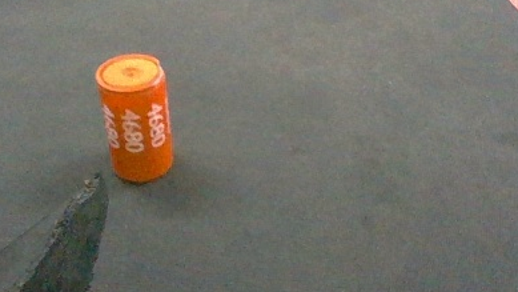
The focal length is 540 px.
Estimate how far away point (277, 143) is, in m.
0.427
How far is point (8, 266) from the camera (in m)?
0.076
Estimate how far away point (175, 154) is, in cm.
41.2
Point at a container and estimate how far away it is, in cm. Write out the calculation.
Pixel: (131, 80)
Opposite edges: (126, 54), (149, 180)
Apparent size = √((149 − 126)² + (180 − 54)²) = 128 px
Physical size ≈ 9.1 cm
Distance from the camera = focal length × physical size / apparent size = 540 × 9.1 / 128 = 38.4 cm
